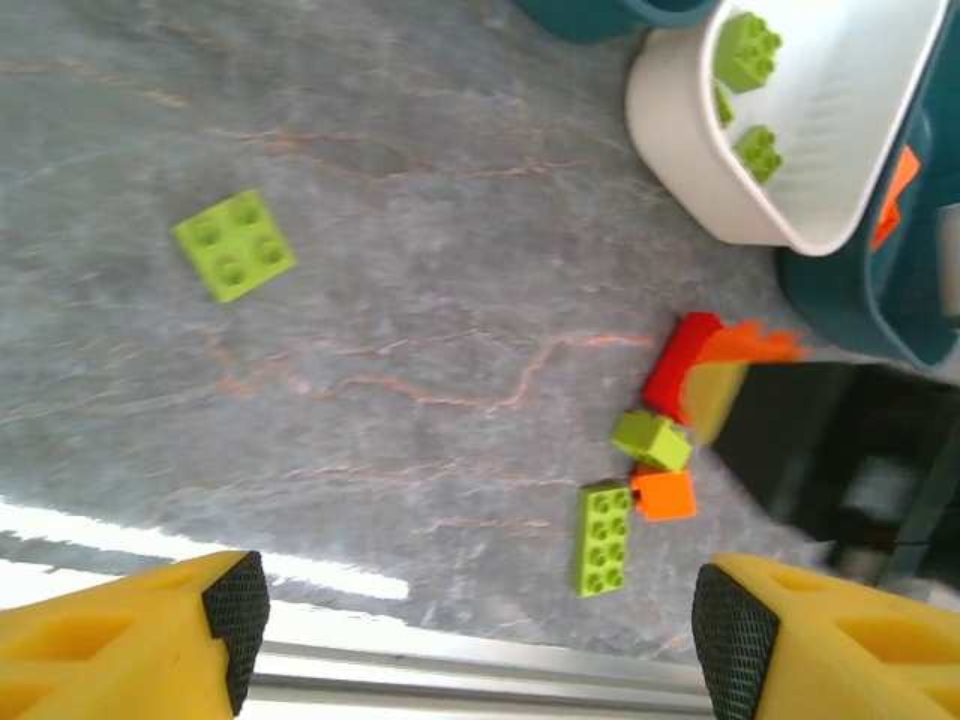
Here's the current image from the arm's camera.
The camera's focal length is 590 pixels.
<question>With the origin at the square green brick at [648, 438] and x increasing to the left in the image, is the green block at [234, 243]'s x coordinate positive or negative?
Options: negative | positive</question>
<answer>positive</answer>
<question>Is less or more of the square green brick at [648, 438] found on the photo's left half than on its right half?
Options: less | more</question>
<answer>less</answer>
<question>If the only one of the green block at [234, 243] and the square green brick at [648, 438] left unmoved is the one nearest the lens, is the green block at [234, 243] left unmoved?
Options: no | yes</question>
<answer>yes</answer>
